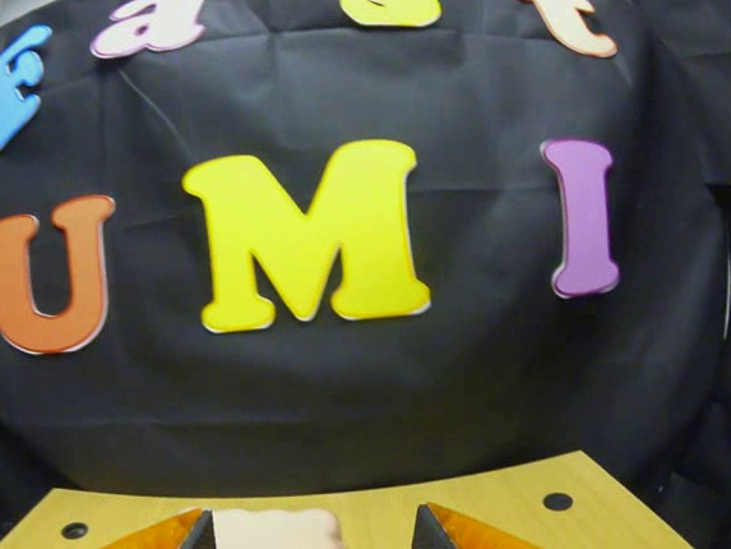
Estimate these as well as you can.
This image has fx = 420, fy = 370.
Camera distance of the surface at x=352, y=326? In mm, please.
It's 572 millimetres away.

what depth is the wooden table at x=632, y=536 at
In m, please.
Close to 0.371 metres.

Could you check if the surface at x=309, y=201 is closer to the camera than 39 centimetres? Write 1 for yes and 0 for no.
0

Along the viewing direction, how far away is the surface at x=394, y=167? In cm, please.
Maybe 57.5 centimetres.

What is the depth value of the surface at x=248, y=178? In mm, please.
It's about 555 millimetres away.

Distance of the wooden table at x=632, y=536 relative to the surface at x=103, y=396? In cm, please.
Around 88.0 centimetres.

